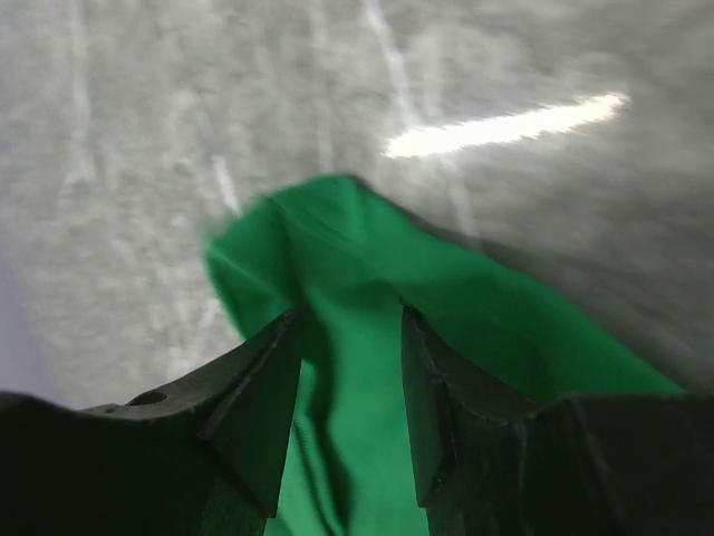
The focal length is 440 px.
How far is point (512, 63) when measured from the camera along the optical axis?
106mm

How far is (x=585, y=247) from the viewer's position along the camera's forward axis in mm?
110

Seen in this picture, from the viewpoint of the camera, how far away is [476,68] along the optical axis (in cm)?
11.2

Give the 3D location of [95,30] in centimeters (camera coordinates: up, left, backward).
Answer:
(11.8, 13.6, -21.9)

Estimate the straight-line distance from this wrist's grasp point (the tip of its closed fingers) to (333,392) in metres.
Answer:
0.04

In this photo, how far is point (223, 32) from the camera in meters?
0.16

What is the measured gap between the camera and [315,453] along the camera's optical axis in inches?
7.32

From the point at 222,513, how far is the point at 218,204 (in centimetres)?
15.0

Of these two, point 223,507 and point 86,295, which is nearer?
point 223,507

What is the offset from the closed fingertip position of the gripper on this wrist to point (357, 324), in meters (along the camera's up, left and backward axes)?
(-0.003, -0.002, -0.013)

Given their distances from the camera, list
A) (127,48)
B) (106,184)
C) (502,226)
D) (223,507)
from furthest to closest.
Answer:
(106,184) → (127,48) → (502,226) → (223,507)

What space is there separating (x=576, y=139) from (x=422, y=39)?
0.161 feet

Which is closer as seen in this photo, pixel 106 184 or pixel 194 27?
pixel 194 27

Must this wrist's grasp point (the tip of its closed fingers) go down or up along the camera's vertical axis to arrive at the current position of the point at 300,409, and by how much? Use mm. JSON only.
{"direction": "down", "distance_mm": 42}

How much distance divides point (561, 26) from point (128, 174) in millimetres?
230

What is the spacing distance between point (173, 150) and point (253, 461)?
0.17 meters

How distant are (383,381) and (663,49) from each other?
12.8cm

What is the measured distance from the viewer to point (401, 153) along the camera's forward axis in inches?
5.26

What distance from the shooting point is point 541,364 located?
0.12m

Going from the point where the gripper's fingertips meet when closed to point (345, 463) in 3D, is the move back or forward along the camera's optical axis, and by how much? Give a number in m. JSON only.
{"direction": "forward", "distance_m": 0.035}

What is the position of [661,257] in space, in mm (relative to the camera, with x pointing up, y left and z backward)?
(2, -68, -100)

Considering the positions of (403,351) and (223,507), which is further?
(403,351)

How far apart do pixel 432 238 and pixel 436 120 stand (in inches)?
1.36

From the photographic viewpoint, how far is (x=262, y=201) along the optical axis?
0.17m

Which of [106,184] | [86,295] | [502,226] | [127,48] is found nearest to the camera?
[502,226]

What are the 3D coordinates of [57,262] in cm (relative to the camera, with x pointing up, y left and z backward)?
(0.2, 26.4, -37.2)

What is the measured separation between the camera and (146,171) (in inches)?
9.09
